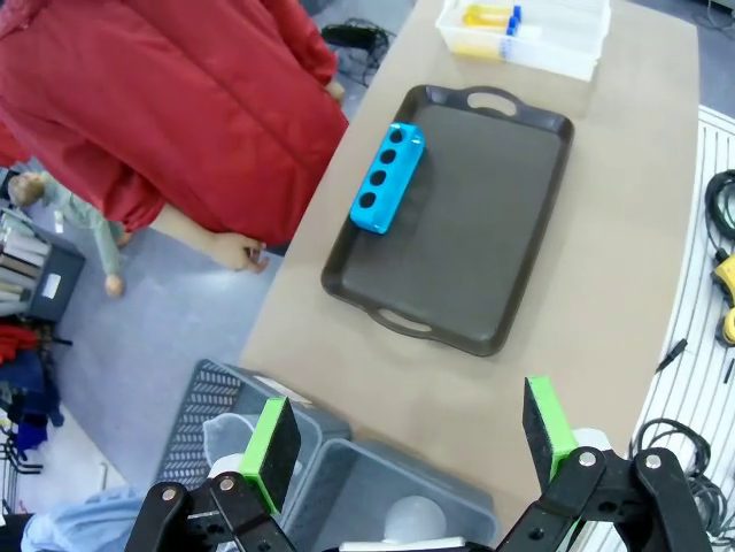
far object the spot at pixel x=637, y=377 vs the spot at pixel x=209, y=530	the spot at pixel x=637, y=377
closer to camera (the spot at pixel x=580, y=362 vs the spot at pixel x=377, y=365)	the spot at pixel x=580, y=362
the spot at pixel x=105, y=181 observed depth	568 mm
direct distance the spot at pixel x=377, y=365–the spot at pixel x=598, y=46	615 mm
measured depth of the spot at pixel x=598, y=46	521 mm
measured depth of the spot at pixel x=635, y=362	478 mm
